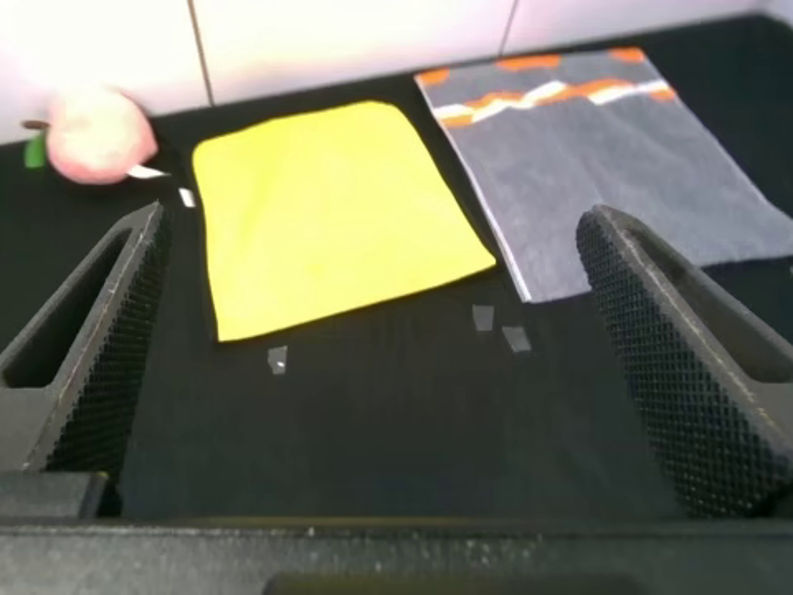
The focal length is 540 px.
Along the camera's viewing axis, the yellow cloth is five hundred eighty-six millimetres out.
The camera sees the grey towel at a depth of six hundred eighty-nine millimetres.
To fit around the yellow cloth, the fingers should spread two hundred eighty-one millimetres.
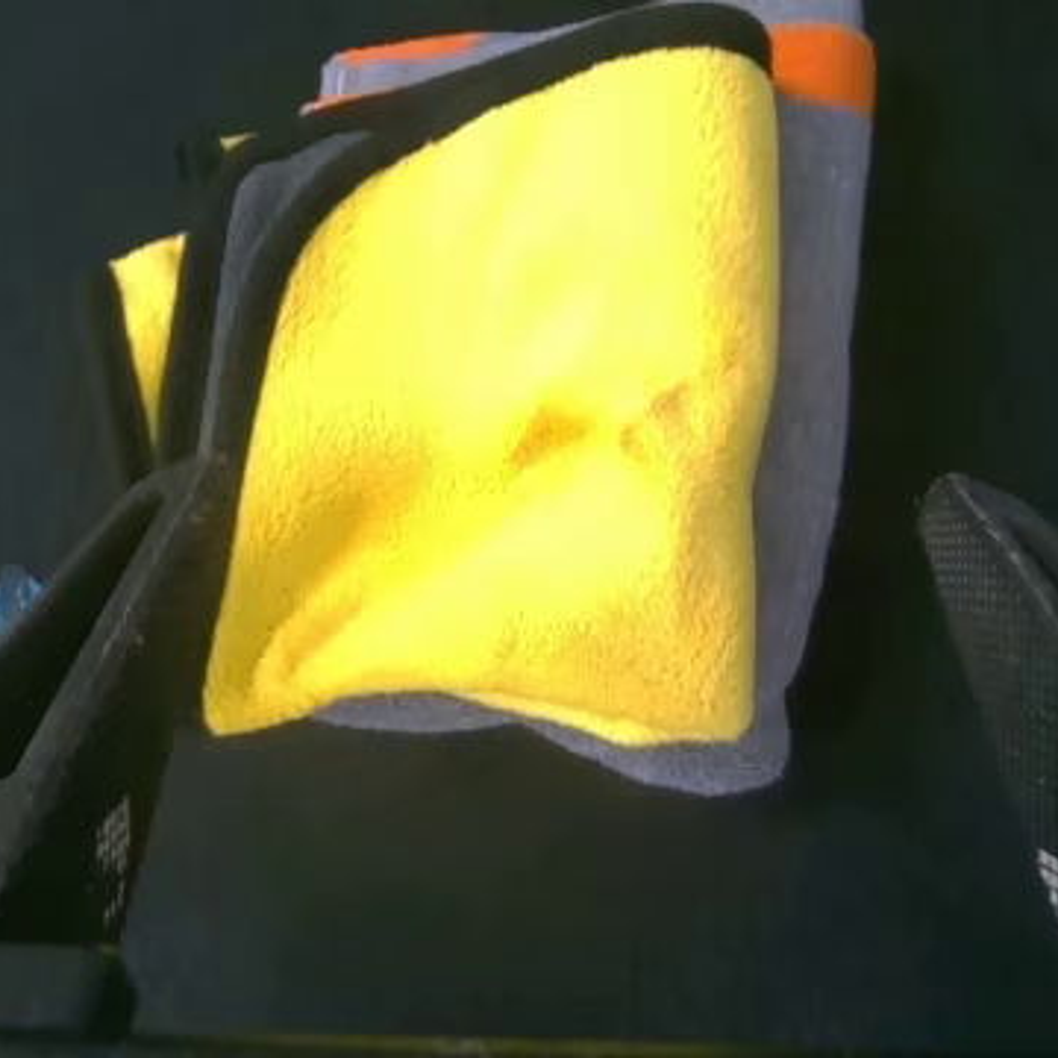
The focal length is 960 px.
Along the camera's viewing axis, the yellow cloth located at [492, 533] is one hundred ninety-seven millimetres out.
